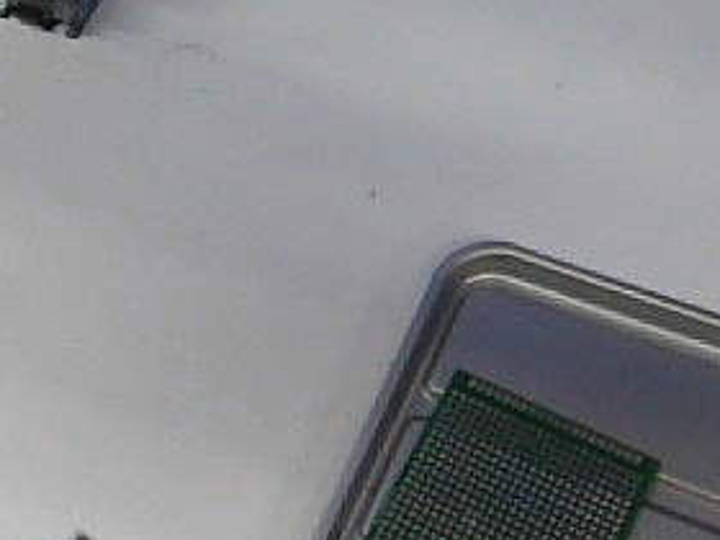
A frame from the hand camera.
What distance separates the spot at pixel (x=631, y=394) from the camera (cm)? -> 33.8 centimetres, roughly.
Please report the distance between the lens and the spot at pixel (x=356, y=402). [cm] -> Looks like 34.6 centimetres.
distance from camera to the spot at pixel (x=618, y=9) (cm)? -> 40.4 centimetres or so.
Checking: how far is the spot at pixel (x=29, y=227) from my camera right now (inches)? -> It's about 15.0 inches away.
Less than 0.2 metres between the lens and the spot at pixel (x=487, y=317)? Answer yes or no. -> No
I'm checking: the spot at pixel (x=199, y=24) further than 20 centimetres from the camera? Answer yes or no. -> Yes
